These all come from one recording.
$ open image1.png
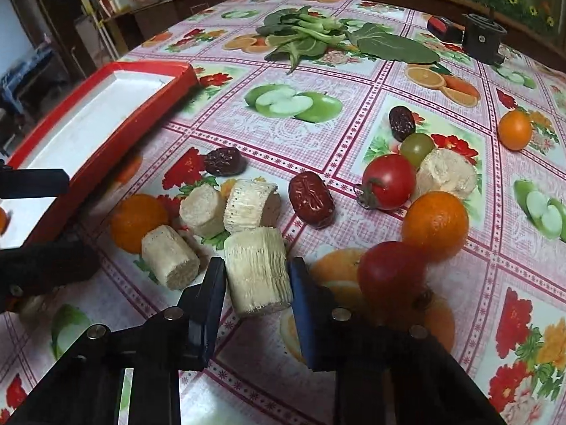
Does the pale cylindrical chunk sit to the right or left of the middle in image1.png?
Left.
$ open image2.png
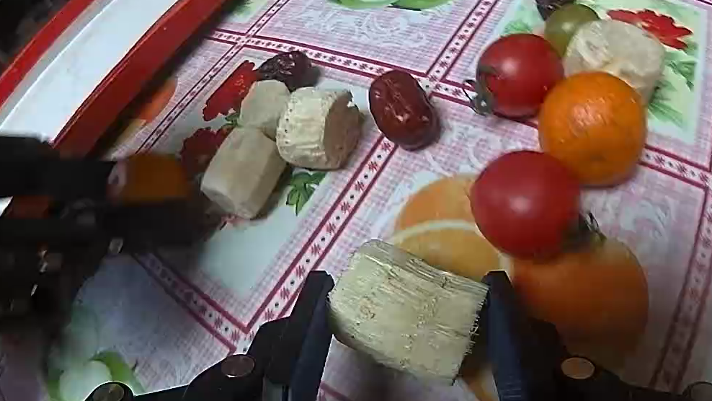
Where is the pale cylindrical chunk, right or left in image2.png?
Left.
